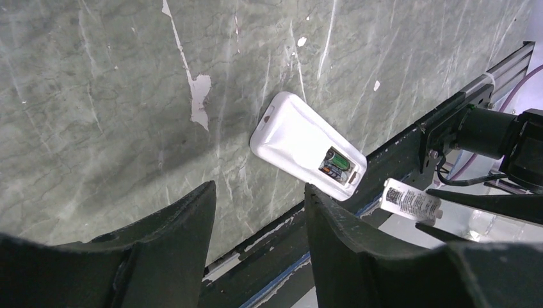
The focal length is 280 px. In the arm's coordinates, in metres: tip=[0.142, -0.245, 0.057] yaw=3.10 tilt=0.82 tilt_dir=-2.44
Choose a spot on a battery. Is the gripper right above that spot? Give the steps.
Battery: pixel (332, 156)
Where the gripper would land: (217, 161)
Gap right in the image ≈ 0.091 m
Gap up in the image ≈ -0.011 m
Image right, in the arm's axes = (cos(yaw), sin(yaw)) = (cos(3.10), sin(3.10)) = (-0.999, 0.042)
Image up, in the arm's axes = (-sin(yaw), cos(yaw)) = (-0.042, -0.999)
Move = gap right × image right + gap up × image up = 0.091 × (-0.999, 0.042) + (-0.011) × (-0.042, -0.999) = (-0.090, 0.015) m
Target = tip + move = (0.142, -0.245) + (-0.090, 0.015) = (0.052, -0.230) m
Length of the move = √((-0.090)² + 0.015²) = 0.091 m
Lined up (within 0.02 m)? 0.091 ≥ 0.02, so no
